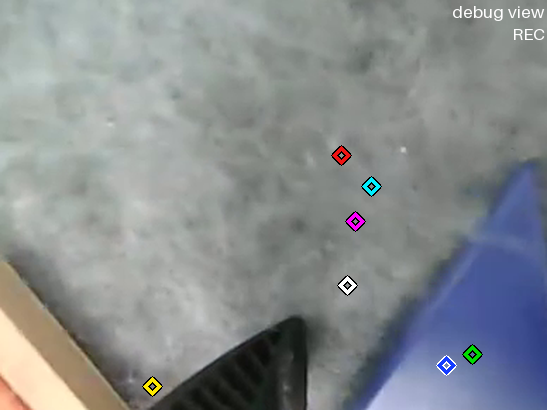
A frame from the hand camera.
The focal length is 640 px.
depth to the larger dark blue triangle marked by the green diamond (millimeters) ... 107
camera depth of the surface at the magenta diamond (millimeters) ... 110
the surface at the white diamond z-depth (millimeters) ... 115
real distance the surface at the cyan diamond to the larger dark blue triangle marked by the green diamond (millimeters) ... 34
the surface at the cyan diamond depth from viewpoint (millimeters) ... 108
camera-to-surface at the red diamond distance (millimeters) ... 107
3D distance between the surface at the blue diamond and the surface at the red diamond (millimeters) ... 41
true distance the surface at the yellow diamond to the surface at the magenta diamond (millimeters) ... 54
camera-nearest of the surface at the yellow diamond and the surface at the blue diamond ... surface at the blue diamond
